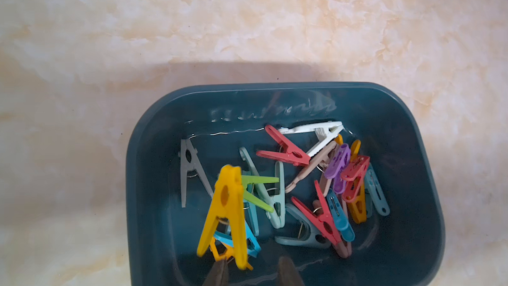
[request] With two side-by-side cameras at this spot, which would have the bigger pixel offset between views: the yellow clothespin near <225, 207> or the grey clothespin near <187, 153>?
[reply] The yellow clothespin
[request] If I tell someone to run a cable straight from the camera to one object, which needs less cable, the grey clothespin near <187, 153> or the yellow clothespin near <225, 207>?
[reply] The yellow clothespin
